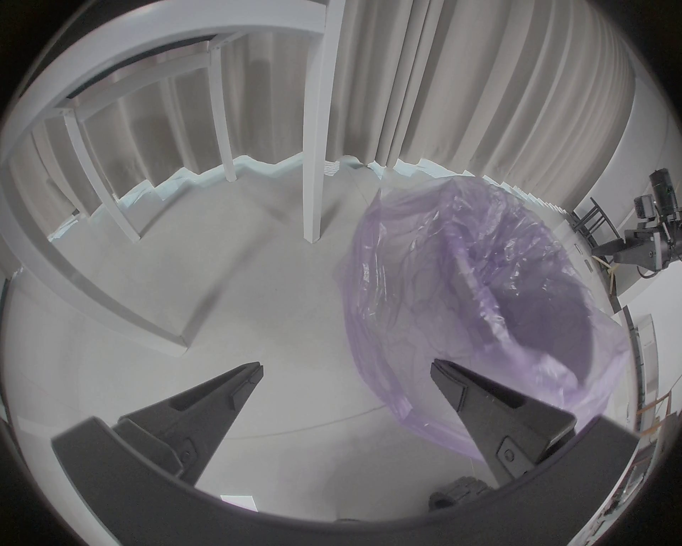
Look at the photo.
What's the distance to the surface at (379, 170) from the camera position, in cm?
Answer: 64.6
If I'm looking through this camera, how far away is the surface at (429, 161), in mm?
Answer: 728
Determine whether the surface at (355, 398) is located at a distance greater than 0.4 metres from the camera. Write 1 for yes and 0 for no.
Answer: 0
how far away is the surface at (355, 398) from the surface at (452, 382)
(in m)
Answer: 0.229
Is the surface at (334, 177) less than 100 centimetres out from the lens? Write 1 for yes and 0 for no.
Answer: 1
